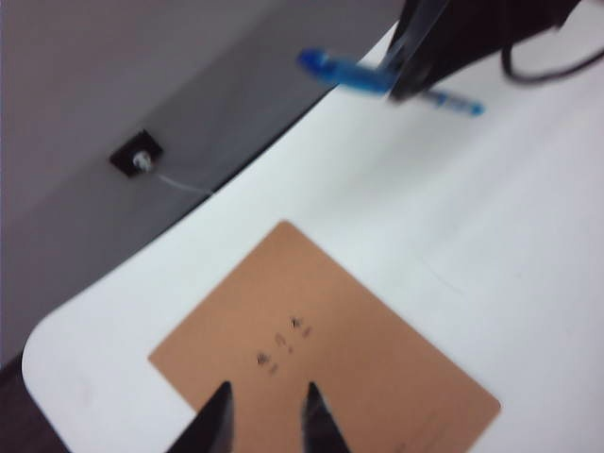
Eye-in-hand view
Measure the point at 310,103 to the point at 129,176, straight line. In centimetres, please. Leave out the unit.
49.2
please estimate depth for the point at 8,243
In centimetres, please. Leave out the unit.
77.2
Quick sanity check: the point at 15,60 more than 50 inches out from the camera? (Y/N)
N
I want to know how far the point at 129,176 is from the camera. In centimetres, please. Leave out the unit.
86.2
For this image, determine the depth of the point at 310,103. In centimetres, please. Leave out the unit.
111.3
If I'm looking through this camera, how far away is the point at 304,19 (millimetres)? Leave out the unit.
889
